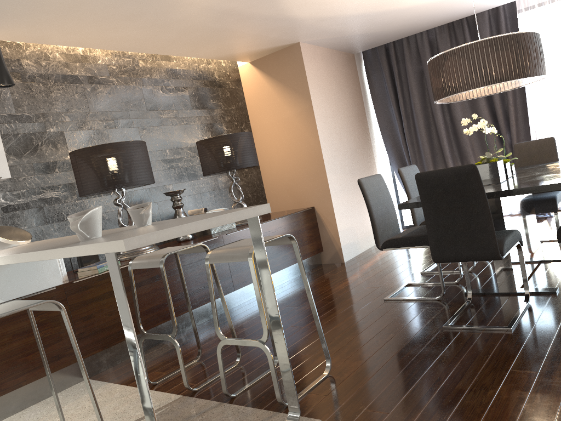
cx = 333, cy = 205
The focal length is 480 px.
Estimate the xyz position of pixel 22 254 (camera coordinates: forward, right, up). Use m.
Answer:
(2.07, -1.33, -0.21)

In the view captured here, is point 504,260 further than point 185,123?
No

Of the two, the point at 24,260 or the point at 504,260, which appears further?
the point at 504,260

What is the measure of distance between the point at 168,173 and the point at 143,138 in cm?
41

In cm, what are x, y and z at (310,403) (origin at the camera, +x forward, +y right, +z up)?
(233, -11, -96)

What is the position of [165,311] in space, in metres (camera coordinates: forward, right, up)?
(3.84, -1.34, -0.84)

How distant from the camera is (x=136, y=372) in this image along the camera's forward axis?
5.65 feet

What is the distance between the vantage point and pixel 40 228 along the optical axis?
3.82 meters

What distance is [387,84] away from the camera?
6501 mm

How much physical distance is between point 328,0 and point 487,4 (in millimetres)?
2147

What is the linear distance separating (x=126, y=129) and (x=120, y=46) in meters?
0.74

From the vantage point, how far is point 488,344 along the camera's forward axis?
2.59 metres

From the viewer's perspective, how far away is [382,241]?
374 cm

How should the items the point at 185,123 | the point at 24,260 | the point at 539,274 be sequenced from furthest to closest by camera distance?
1. the point at 185,123
2. the point at 539,274
3. the point at 24,260

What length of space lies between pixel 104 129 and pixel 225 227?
1.41 meters

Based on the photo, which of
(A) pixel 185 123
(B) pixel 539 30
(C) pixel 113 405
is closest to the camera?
(C) pixel 113 405

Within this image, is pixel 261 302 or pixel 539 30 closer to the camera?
pixel 261 302

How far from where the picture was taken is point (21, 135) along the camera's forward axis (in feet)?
12.4

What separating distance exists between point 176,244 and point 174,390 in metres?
1.82

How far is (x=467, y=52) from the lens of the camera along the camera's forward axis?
321 cm

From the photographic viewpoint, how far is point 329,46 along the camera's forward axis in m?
5.74

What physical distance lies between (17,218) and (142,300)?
3.74ft

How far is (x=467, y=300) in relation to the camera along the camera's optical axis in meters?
3.30
